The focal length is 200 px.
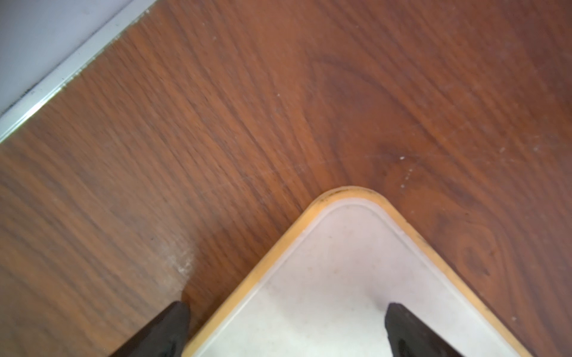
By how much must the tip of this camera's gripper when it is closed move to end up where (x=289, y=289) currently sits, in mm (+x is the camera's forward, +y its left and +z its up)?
(2, -2, 5)

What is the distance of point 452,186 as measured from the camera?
0.102 metres

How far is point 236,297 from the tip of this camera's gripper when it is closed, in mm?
24

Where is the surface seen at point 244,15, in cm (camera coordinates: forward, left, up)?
(9.2, 1.9, 7.4)

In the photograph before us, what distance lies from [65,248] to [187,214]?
0.189ft

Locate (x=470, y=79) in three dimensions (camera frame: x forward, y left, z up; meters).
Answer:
(0.098, -0.091, 0.050)

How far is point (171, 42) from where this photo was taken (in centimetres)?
9.1

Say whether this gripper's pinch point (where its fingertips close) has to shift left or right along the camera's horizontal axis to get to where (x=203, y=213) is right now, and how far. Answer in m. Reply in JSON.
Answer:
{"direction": "left", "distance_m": 0.039}

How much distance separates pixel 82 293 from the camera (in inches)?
3.67

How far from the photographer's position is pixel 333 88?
0.096 meters

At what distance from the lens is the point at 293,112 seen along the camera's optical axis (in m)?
0.095

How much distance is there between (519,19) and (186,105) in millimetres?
165

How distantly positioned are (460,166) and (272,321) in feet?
0.391

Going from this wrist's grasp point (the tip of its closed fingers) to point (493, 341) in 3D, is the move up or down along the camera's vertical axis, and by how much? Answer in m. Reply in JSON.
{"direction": "down", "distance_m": 0.026}

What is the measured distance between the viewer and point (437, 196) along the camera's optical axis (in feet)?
0.333

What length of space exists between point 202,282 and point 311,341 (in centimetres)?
6.1

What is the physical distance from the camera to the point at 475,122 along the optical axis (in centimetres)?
10.0

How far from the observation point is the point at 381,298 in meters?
0.101

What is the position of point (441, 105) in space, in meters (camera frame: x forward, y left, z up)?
(0.098, -0.077, 0.038)

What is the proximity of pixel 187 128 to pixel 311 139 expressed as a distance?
0.058 meters

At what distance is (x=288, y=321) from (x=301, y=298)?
0.012 metres

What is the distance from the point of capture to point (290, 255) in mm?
96
